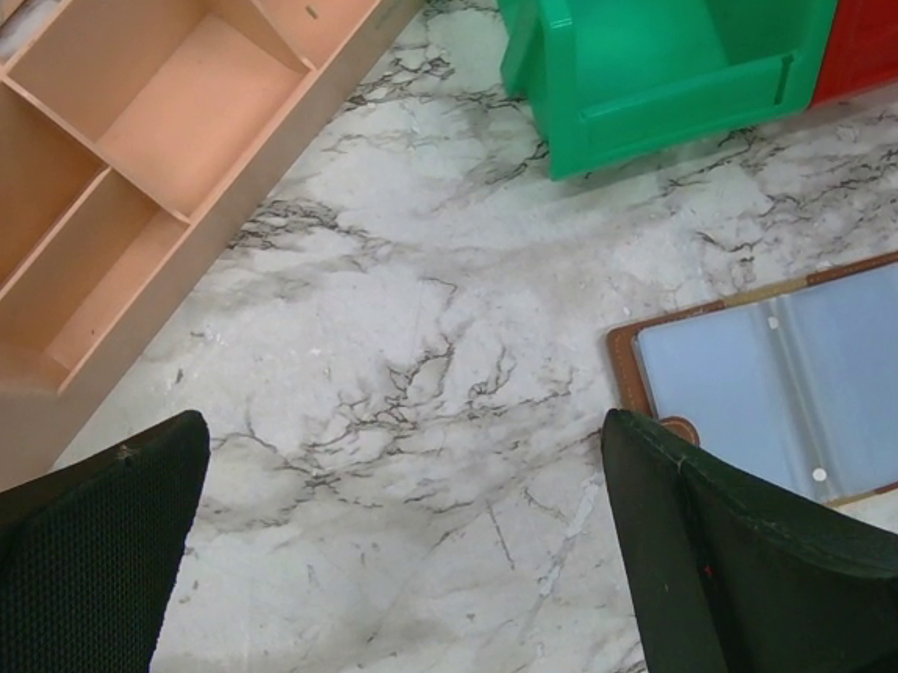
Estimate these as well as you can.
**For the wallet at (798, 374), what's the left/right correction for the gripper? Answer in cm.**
17.1 centimetres right

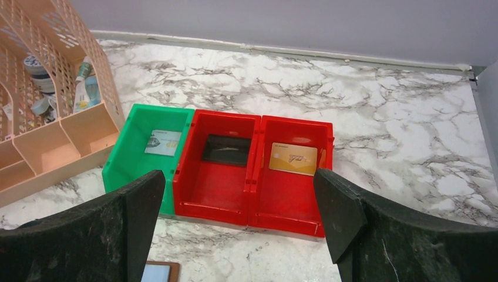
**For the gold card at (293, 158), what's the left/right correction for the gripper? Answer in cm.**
8.8 centimetres right

